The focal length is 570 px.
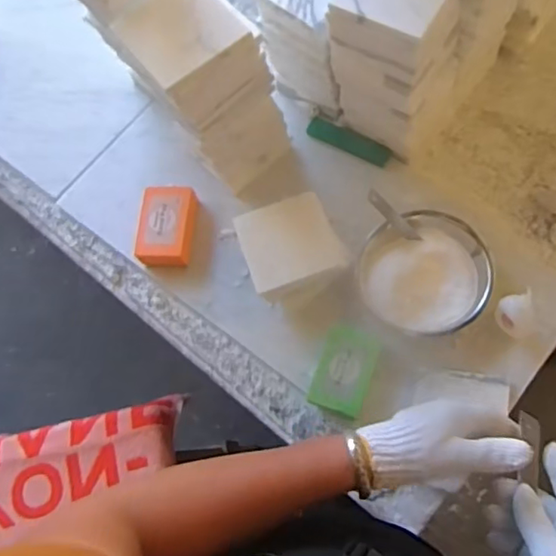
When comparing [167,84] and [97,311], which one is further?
[97,311]

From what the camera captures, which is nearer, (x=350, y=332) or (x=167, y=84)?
(x=167, y=84)

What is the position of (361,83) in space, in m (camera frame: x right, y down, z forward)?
(0.094, -0.214, 0.638)

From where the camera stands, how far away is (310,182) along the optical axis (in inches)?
29.35

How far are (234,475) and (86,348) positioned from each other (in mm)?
1273

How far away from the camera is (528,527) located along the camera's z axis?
44.4cm

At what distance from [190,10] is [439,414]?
1.432 ft

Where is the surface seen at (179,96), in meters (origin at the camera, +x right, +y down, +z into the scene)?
(-0.089, -0.169, 0.565)

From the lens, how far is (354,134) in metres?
0.736

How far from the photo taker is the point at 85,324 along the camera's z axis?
1628mm

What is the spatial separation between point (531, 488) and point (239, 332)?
36.0 cm

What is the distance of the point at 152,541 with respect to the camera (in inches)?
16.16

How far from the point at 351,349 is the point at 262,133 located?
11.09 inches

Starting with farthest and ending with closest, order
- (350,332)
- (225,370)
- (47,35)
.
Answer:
1. (47,35)
2. (225,370)
3. (350,332)

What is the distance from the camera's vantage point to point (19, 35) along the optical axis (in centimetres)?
91.0

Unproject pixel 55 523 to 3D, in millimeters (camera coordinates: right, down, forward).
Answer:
(-142, 160, 383)

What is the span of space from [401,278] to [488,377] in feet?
0.473

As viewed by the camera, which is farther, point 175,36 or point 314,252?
point 314,252

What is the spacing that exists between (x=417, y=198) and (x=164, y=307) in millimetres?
339

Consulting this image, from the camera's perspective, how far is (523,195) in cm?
68.0

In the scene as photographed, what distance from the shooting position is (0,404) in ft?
5.210

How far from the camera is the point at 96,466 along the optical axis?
81.8 centimetres

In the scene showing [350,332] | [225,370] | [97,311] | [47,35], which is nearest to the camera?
[350,332]
